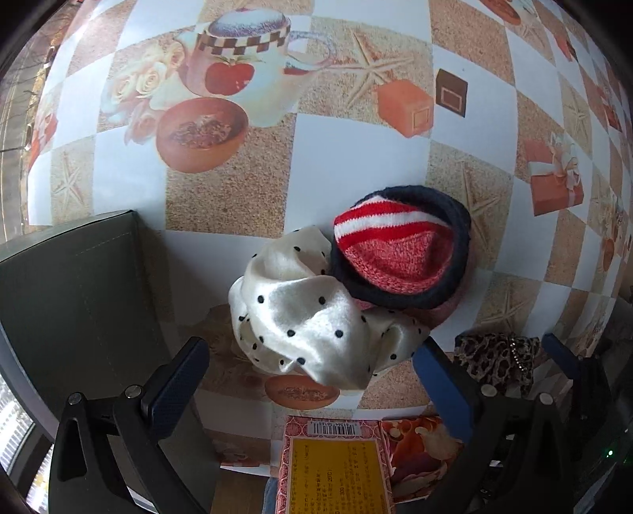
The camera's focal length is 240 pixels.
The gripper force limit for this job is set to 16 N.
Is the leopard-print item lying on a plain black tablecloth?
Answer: No, the tablecloth is patterned.
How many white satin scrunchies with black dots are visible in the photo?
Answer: There is one such scrunchie.
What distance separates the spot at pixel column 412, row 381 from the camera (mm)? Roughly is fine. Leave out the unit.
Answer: 156
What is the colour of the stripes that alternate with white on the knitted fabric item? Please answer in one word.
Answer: Red
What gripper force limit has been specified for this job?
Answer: The specified gripper force limit is 16 N.
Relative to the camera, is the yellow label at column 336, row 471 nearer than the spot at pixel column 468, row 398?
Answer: no
